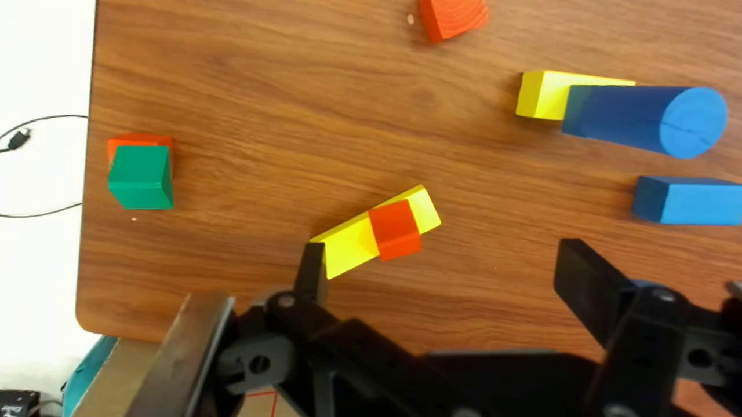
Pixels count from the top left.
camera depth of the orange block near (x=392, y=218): 281mm.
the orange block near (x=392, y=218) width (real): 28mm.
